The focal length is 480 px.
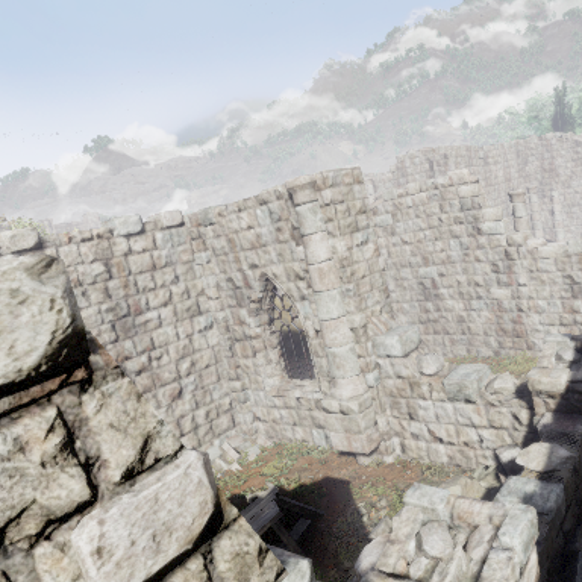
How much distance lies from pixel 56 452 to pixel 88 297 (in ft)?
33.8

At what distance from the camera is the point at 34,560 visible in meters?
1.90

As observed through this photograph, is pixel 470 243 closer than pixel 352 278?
No

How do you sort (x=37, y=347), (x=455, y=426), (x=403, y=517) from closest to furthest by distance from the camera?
(x=37, y=347), (x=403, y=517), (x=455, y=426)

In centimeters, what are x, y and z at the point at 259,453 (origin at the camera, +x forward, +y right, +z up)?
(1323, -77, -438)

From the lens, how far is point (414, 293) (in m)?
17.0

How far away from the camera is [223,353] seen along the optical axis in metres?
13.8

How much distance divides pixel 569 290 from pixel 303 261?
804cm

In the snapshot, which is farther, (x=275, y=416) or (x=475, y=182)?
(x=475, y=182)

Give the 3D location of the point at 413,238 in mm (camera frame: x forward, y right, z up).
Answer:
(16505, 4293, 1819)

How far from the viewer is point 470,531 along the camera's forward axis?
15.3ft

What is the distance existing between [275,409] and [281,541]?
4.51m

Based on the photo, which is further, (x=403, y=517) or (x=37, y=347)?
(x=403, y=517)

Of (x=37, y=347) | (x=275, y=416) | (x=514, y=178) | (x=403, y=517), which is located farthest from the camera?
(x=514, y=178)

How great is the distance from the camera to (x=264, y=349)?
13164 millimetres

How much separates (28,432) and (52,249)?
1021 centimetres

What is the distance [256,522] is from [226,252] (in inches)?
270

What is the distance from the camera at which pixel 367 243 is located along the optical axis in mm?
10581

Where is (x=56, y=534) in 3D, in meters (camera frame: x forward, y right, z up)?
(1.95, -0.86, -0.91)

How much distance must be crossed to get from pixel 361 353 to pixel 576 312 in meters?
7.25

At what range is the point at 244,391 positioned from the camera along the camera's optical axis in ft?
45.5

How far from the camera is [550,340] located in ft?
27.4

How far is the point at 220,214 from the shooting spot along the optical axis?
1274 cm
